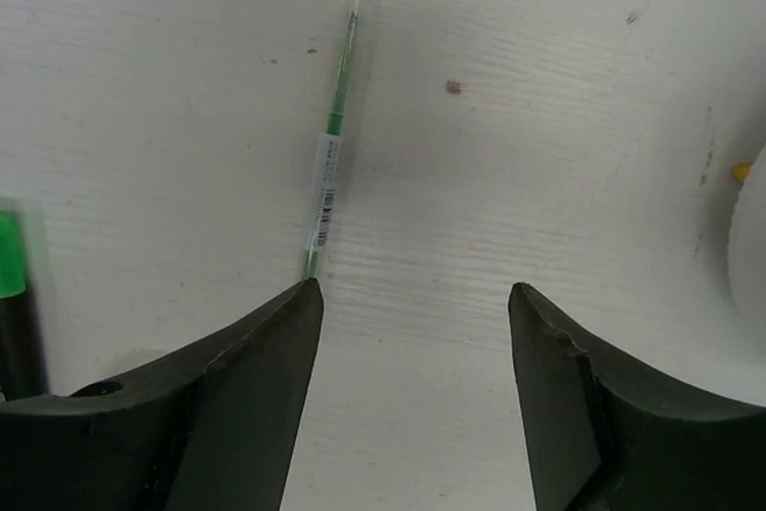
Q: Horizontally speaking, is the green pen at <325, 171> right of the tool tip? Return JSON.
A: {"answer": false}
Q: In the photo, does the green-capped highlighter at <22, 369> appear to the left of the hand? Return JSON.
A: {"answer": true}
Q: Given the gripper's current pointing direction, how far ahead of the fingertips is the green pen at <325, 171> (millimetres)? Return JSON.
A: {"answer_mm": 75}
